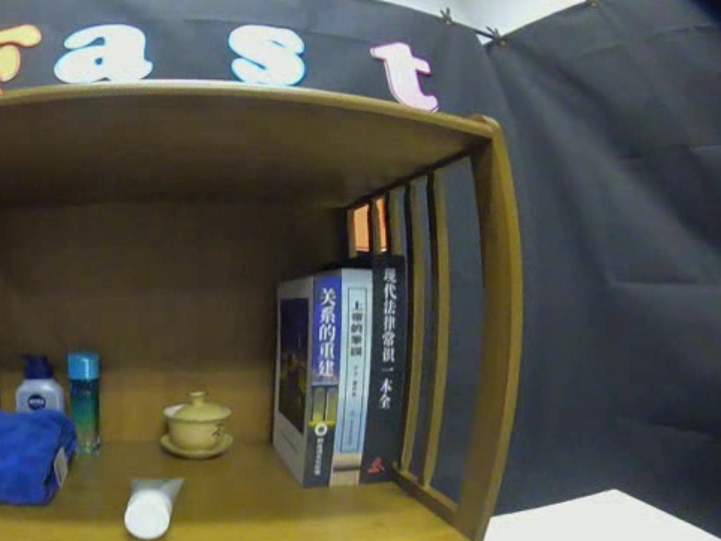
From the camera's point of view, how much farther is the lidded teacup at 195,423 than the white tube at 150,508 (centimeters)? 22.6 cm
Please compute the straight-line distance between the countertop at 300,526 and the lidded teacup at 195,423. Answer in centimeters. 23.1 cm
Estimate the camera's range to the countertop at 300,526. Answer in centimeters. 38.7 cm
Tell which is farther away: the small blue-capped bottle at 41,388 or pixel 110,93. the small blue-capped bottle at 41,388
How far away from the viewer does pixel 50,33 sit (centimeters)? 104.4 cm
Is the camera more than 300 cm away from pixel 553,276? True or false? false
How far is pixel 360,370 from me, looking through this camera (centimeters)? 53.1 cm
What depth does the camera see pixel 117,400 at (centimeters)? 60.8 cm
